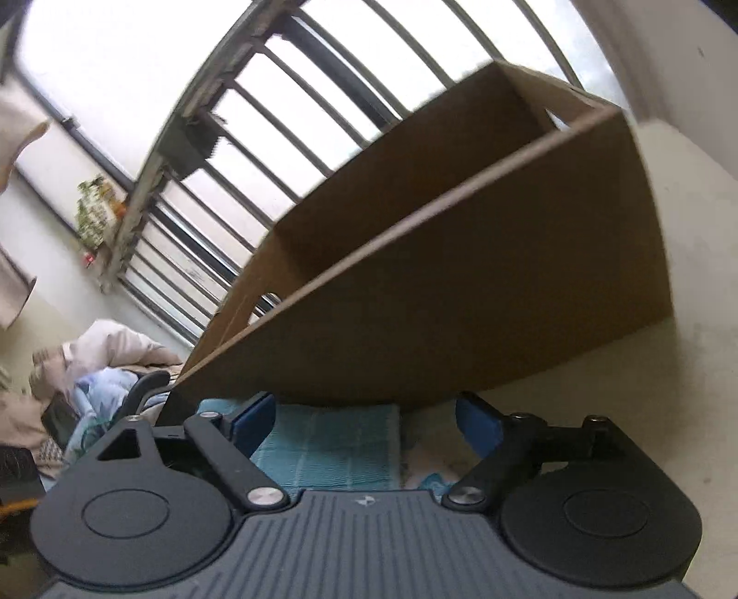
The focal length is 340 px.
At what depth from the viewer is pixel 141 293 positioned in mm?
1222

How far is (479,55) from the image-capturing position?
0.490m

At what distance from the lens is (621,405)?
14.3cm

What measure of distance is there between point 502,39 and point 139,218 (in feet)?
3.657

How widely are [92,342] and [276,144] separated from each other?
599 millimetres

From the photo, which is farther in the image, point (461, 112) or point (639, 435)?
point (461, 112)

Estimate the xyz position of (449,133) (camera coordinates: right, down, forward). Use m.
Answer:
(0.083, -0.194, 0.318)

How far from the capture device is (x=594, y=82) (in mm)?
463

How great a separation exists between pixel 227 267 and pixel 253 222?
0.704 feet

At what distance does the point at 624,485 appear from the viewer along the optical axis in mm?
49

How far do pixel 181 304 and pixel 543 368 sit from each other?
52.29 inches

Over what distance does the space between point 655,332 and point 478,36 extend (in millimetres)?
622

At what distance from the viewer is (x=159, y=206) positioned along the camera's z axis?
35.07 inches

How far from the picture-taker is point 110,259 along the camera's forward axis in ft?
3.455

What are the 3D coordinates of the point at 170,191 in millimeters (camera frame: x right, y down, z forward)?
(-597, -379, 855)

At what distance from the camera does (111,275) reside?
1137 mm

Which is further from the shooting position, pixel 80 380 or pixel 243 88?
pixel 243 88

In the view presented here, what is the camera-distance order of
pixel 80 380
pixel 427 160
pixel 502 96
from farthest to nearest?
pixel 80 380
pixel 427 160
pixel 502 96

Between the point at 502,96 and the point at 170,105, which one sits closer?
the point at 502,96

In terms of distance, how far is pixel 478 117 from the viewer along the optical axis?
0.978ft

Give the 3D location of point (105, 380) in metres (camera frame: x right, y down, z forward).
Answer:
(-0.449, 0.106, 0.449)

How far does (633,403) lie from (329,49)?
2.503 ft

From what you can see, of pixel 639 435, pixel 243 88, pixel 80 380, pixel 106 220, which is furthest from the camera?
pixel 106 220
